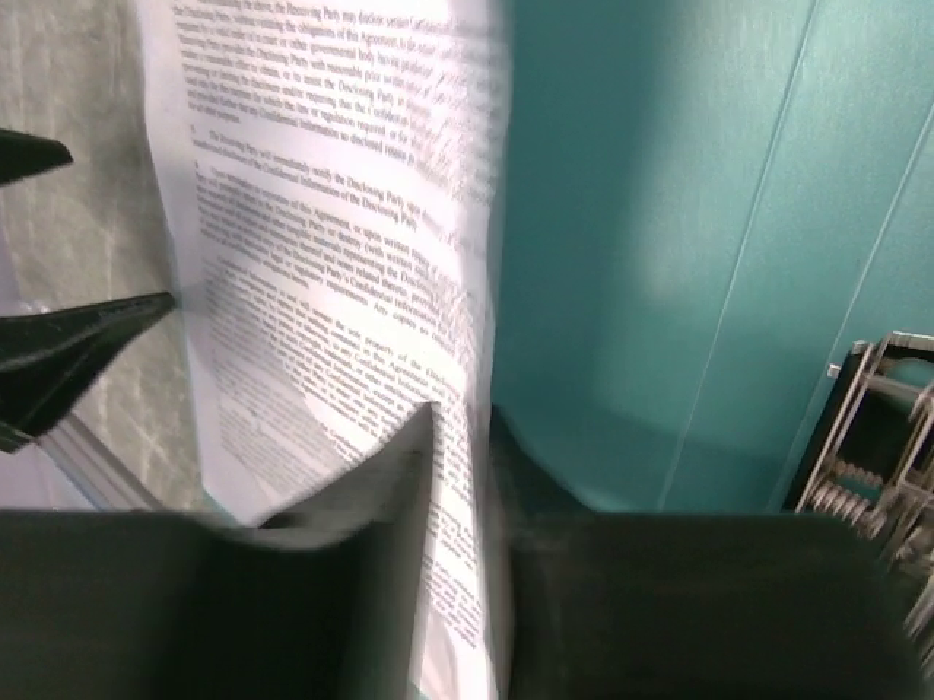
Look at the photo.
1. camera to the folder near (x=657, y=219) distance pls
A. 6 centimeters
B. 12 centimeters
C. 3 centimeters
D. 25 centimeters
B. 12 centimeters
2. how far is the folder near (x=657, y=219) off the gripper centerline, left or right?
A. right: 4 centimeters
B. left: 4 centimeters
A. right: 4 centimeters
